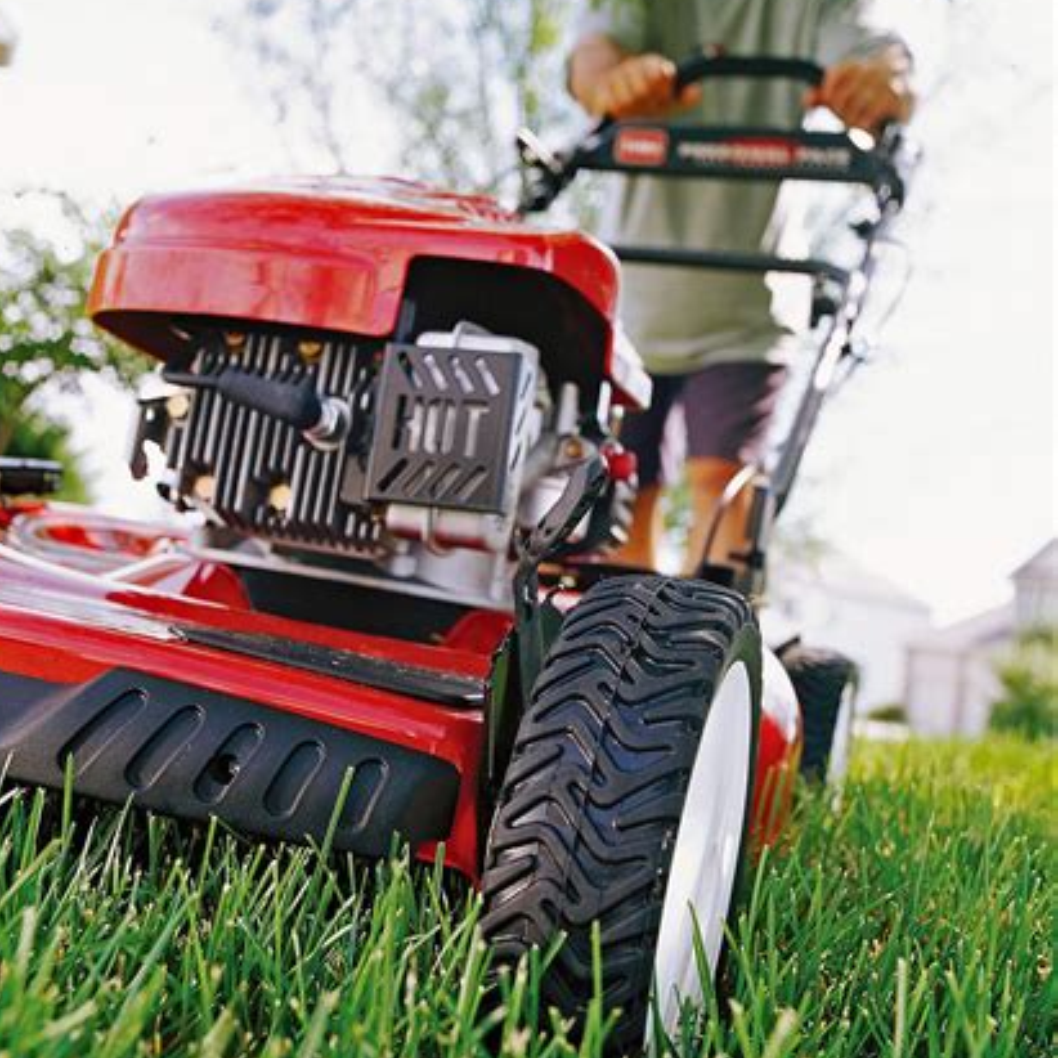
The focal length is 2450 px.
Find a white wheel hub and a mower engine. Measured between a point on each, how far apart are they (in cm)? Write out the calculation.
White wheel hub: pixel (704, 853), depth ≈ 113.8 cm
Mower engine: pixel (366, 446), depth ≈ 129.6 cm
Offset in the image plane ≈ 25.5 cm
Depth offset = 129.6 - 113.8 = 15.8 cm
Total distance = sqrt(offset in the image plane^2 + depth offset^2) = sqrt(25.5^2 + 15.8^2) = 30.0 cm
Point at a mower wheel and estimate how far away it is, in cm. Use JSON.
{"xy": [631, 801], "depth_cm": 102.5}
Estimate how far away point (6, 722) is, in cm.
114.1
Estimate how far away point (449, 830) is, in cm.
110.3
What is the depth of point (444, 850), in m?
1.083
